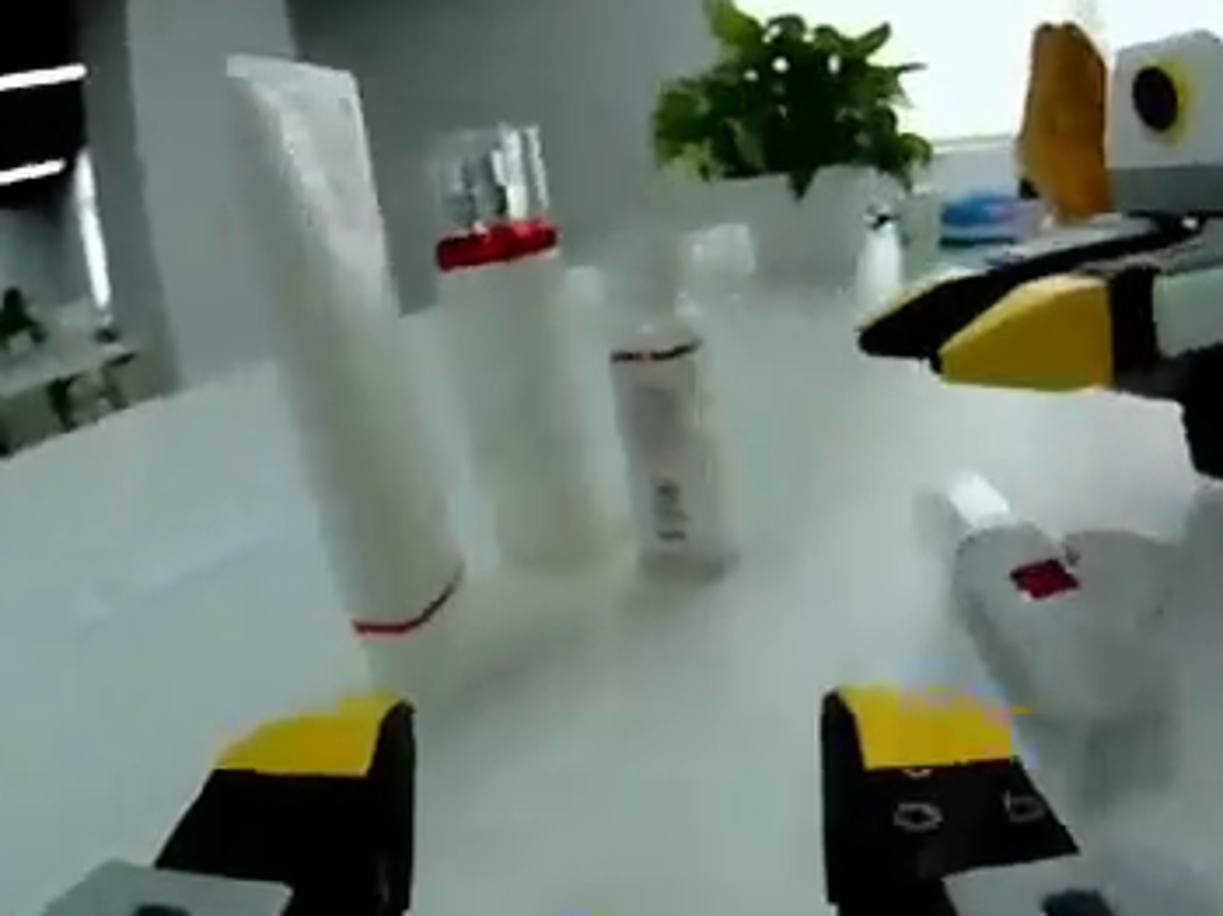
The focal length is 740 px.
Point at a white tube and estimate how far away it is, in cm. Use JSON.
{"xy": [302, 145], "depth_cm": 17.0}
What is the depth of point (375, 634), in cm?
19.8
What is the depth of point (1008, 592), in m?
0.161
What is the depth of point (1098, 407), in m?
0.325
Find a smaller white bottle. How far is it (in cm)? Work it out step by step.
Position in the image: (658, 365)
Endpoints: (639, 240), (690, 575)
Span in pixels = sqrt((690 - 639)^2 + (575 - 240)^2) = 339 px
True span ≈ 11.9 cm
Depth = focal length * true span / span in pixels = 740 * 11.9 / 339 = 26.0 cm
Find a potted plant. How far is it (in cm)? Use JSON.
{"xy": [791, 120], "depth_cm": 85.2}
